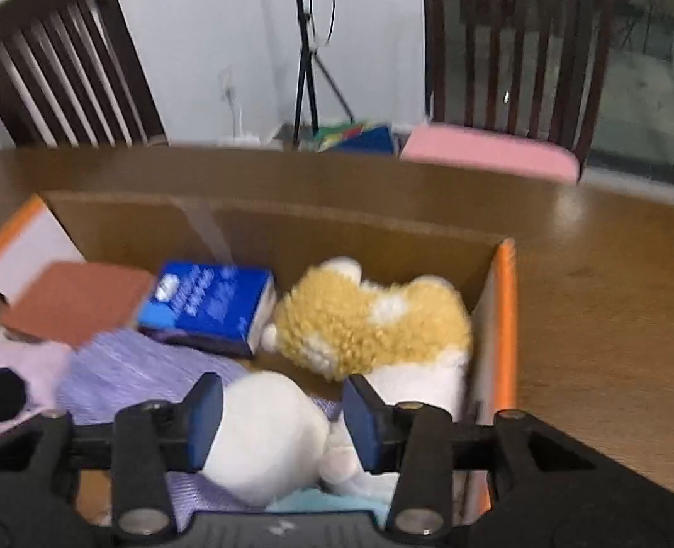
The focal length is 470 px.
Operator: Figure out the depth difference between the point at [166, 125] and the closer point at [509, 270]
(Unit: millimeters)
Robot: 944 millimetres.
Operator: how much further back is the point at [569, 125] compared to the point at [11, 412]
(Unit: millimeters)
Robot: 1333 millimetres.
Operator: The point at [149, 182] and the point at [166, 125]: distance (millimeters)?
Robot: 843 millimetres.
Operator: How far is the point at [509, 270] located from the point at [354, 186] (millimeters)?
Robot: 203 millimetres.
Operator: How far into the scene is the point at [149, 182], counting from the camera (millimeters)?
Robot: 425 millimetres.
Operator: Would you say the point at [616, 143] lies more than 700 millimetres from where the camera is? Answer yes or no.
Robot: Yes.
Operator: What's the camera depth reading for the point at [354, 186] (millimeters)?
Robot: 391 millimetres.
